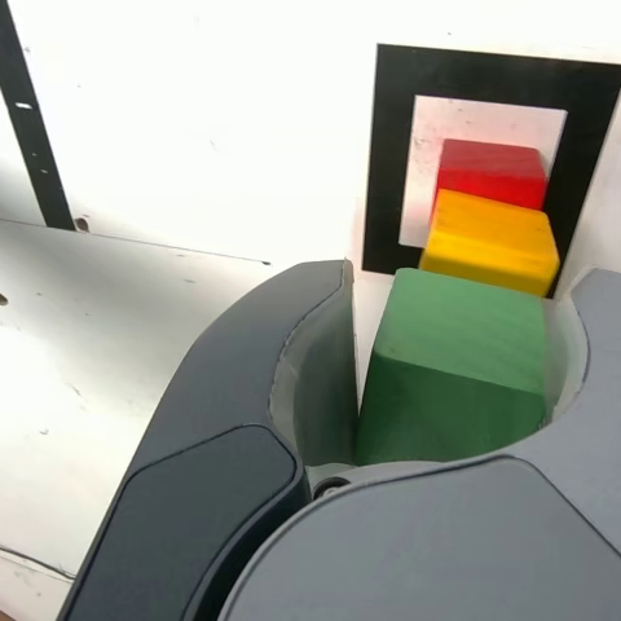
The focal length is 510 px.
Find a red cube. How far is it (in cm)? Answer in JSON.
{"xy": [505, 174], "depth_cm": 18.5}
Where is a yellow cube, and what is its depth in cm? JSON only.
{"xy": [485, 239], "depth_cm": 16.1}
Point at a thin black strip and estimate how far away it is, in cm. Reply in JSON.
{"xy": [45, 188], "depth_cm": 27.9}
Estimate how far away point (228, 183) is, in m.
0.25
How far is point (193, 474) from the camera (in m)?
0.07
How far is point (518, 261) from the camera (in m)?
0.16
